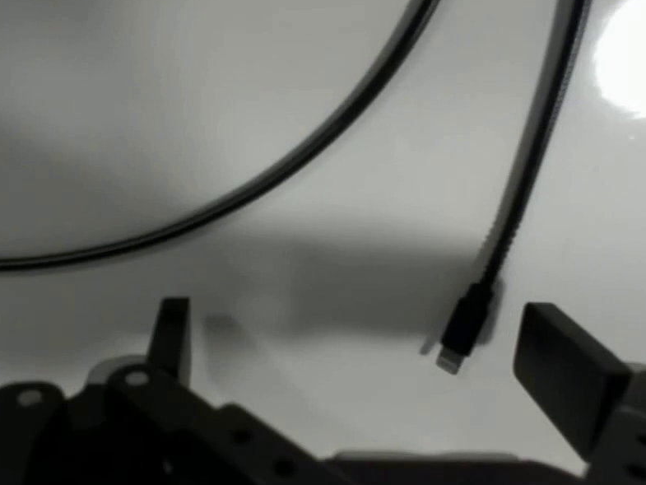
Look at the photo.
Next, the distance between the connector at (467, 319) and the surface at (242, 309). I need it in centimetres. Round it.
6

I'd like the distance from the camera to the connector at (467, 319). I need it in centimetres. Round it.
17

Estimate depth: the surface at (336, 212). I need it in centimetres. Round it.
16

